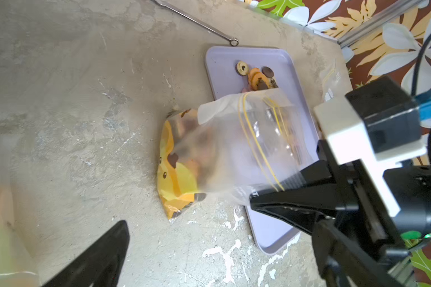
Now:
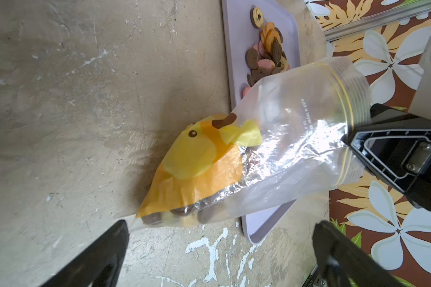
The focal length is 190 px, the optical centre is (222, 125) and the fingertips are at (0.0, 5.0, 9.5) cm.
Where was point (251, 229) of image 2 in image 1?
[264, 243]
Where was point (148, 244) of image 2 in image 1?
[172, 248]
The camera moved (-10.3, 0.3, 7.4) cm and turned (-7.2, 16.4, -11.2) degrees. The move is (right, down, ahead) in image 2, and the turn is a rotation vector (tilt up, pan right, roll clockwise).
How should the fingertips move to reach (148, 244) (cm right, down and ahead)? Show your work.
In image 1: (172, 248)
Lens distortion: small
With the camera's turn undone = (172, 248) rotated by (7.2, -16.4, 11.2) degrees = (90, 213)
Disparity in x = 90 - 148 = -58 px
Pixels from centre = 90 - 222 = -132 px
Depth = (focal length · move right - pixels from centre · move ahead) / disparity = (190 · (-10.3) - (-132) · 7.4) / (-58) = (-1957 - (-976.8)) / (-58) = -980.2 / (-58) = 16.9 cm
Right of the camera ≈ -6.6 cm
Down from the camera ≈ 9.9 cm
From the fingertips = (right, down, depth) - fingertips = (-6.6, 9.9, 16.9) - (0.0, 5.0, 9.5) = (-6.6, 4.9, 7.4) cm
Between the fingers? no
